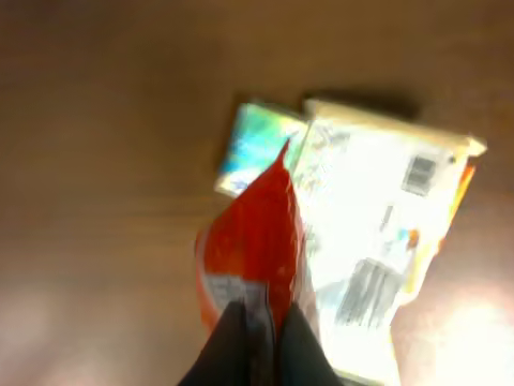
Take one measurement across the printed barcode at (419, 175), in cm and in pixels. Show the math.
Actual size ≈ 2.5 cm
Endpoints: (414, 192), (425, 157)
Apparent size = √((425 − 414)² + (192 − 157)²) = 37 px
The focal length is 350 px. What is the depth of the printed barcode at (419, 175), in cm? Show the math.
Distance = focal length × actual size ÷ apparent size = 350 × 2.5 ÷ 37 = 23.6 cm
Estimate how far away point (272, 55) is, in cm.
30.4
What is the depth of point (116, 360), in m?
0.360
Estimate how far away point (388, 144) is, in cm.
24.7
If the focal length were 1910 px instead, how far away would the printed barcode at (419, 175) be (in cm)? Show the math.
Distance = focal length × actual size ÷ apparent size = 1910 × 2.5 ÷ 37 = 129.1 cm
